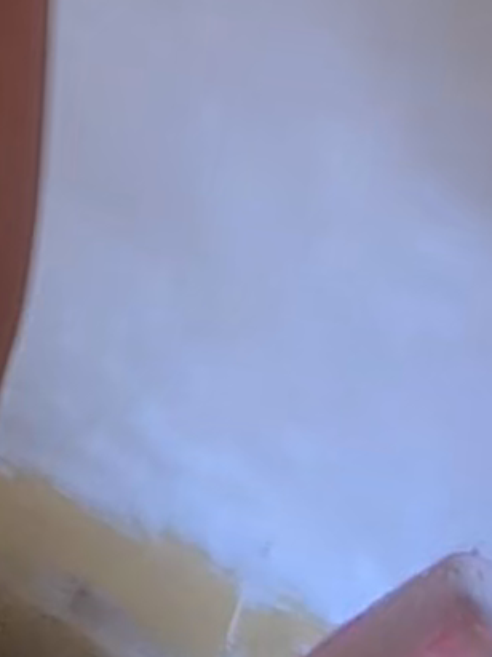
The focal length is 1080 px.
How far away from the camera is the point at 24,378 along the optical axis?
105.9 centimetres

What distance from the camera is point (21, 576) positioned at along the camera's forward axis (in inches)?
63.13

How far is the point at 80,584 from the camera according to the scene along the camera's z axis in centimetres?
159.2

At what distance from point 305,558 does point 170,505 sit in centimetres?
15.6

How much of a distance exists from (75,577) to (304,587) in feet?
2.130

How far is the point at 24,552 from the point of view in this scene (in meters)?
1.602

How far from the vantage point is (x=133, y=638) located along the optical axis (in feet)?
5.183

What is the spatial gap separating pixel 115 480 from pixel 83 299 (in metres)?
0.281

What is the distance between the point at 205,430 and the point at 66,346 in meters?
0.152

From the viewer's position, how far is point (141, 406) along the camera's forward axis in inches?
36.82

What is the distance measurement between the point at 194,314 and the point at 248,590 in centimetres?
46.1

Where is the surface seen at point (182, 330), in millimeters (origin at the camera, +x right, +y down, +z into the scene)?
(-47, 2, 805)

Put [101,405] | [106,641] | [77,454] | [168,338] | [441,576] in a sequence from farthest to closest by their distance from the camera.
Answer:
[106,641], [77,454], [101,405], [168,338], [441,576]

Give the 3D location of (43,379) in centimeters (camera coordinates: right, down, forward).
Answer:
(-19.7, 5.1, 105.3)

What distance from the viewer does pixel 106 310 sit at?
2.816 feet

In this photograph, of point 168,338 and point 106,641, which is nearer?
point 168,338

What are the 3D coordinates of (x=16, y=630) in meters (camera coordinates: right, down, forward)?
(-0.347, 0.458, 1.612)

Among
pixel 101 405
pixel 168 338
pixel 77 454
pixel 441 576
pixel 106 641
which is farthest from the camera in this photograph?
pixel 106 641

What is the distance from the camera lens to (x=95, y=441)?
3.445 feet

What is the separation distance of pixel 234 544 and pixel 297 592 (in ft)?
0.259

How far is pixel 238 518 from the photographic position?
1015mm
